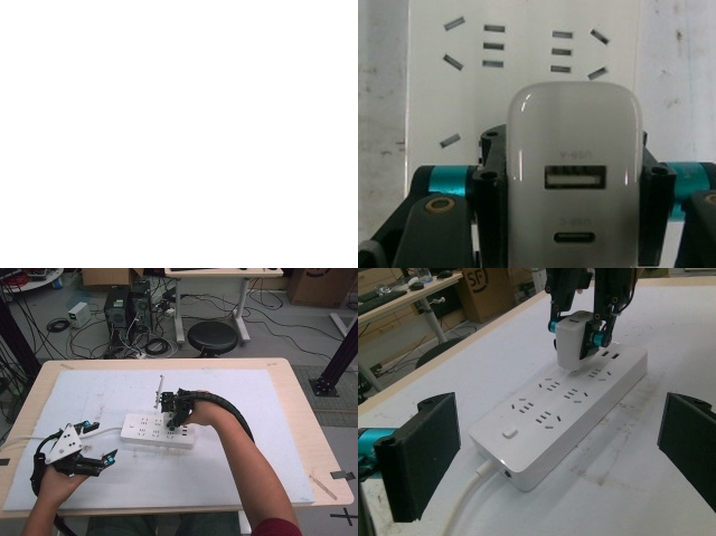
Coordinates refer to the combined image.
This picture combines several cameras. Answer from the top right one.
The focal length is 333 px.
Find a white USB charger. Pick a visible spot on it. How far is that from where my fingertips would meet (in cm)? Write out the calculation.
Where the fingertips would meet: pixel (559, 195), depth ≈ 11.2 cm
White USB charger: pixel (571, 193), depth ≈ 8.0 cm
Forward = object depth − fingertip depth = 8.0 − 11.2 = -3.2 cm
Right of the fingertips ≈ 0.0 cm
Down from the fingertips ≈ -0.3 cm
Total distance = √(forward² + right² + down²) = √((-3.2)² + 0.0² + (-0.3)²) = 3.2 cm
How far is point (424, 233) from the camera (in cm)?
6.6
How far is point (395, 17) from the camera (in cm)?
14.3
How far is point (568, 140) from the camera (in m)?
0.078
